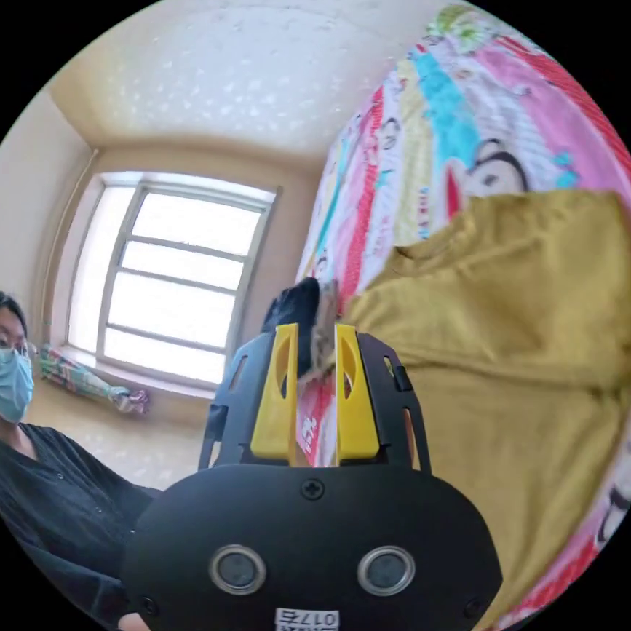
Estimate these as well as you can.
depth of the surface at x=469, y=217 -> About 240 mm from the camera.
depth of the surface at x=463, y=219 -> About 252 mm from the camera.
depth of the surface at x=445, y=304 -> About 266 mm from the camera.
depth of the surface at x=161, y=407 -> About 1332 mm from the camera.
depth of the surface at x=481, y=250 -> About 220 mm from the camera.
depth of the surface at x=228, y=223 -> About 1588 mm from the camera.
